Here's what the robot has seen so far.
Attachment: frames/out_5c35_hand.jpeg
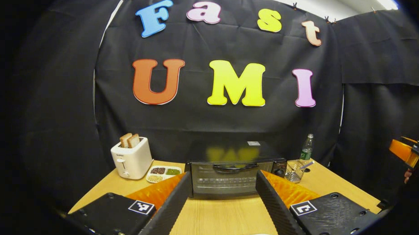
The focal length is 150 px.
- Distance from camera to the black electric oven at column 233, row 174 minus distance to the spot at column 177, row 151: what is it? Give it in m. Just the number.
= -0.395
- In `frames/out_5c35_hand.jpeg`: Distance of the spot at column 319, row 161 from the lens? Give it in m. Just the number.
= 0.825
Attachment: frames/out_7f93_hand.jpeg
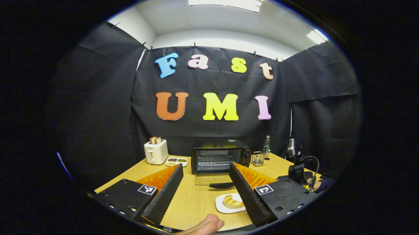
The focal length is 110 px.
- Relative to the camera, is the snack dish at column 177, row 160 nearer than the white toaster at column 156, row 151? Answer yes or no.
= No
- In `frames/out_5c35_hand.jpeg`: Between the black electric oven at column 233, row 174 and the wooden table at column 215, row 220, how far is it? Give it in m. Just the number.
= 0.192
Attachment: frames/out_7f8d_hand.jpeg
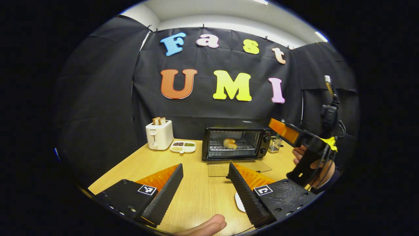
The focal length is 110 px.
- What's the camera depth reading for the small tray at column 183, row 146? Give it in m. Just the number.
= 0.587
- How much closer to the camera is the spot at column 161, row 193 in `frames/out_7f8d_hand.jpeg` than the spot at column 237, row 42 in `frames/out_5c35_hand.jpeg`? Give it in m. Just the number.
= 0.696
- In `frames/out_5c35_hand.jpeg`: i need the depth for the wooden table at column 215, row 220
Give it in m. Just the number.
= 0.334
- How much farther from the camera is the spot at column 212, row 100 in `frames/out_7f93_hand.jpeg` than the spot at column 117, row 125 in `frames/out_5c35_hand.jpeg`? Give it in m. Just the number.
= 0.223
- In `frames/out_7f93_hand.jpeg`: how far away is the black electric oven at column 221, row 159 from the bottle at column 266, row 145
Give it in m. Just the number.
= 0.397
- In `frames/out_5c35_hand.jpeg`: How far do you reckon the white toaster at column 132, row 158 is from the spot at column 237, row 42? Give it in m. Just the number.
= 0.880
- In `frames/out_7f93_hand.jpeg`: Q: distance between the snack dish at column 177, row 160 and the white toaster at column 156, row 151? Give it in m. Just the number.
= 0.181
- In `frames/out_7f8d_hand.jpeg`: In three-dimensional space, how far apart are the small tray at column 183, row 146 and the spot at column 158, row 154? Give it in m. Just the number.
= 0.158
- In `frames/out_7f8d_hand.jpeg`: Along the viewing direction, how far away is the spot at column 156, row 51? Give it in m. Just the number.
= 0.672
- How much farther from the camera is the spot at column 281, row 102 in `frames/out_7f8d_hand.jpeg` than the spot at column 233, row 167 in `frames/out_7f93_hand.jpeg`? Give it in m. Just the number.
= 0.682
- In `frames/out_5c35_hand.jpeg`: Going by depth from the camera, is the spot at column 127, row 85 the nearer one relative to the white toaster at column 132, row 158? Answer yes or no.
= No
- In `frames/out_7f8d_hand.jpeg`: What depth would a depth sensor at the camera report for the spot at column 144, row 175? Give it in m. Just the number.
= 0.300
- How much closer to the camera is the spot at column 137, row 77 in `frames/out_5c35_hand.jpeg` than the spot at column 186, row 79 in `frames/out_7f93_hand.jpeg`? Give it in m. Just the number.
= 0.226
